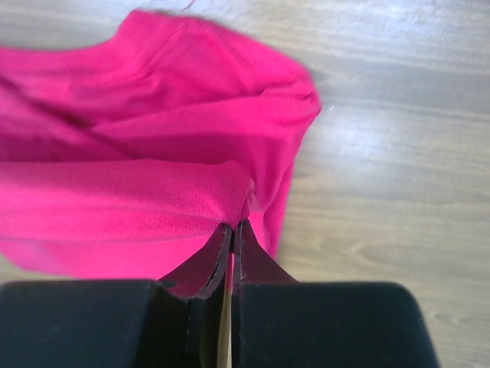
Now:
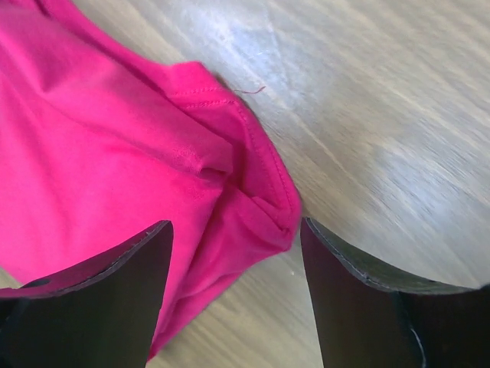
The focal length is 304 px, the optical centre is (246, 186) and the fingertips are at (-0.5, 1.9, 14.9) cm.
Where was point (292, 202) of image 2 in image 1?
[296, 71]
